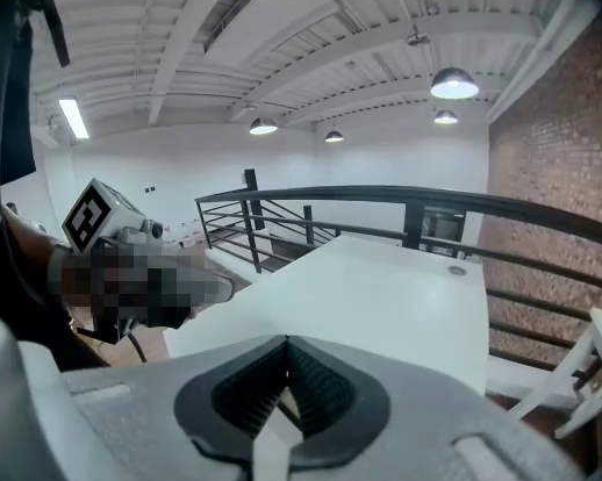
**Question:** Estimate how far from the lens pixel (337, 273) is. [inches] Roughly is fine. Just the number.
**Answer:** 21

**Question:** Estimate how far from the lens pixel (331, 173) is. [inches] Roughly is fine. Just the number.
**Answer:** 219

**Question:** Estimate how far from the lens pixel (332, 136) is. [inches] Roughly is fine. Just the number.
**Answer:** 181

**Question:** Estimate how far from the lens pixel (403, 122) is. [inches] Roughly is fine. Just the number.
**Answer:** 155

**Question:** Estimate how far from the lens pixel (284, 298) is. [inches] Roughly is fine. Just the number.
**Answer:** 17

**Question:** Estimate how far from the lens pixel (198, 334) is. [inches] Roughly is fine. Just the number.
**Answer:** 13

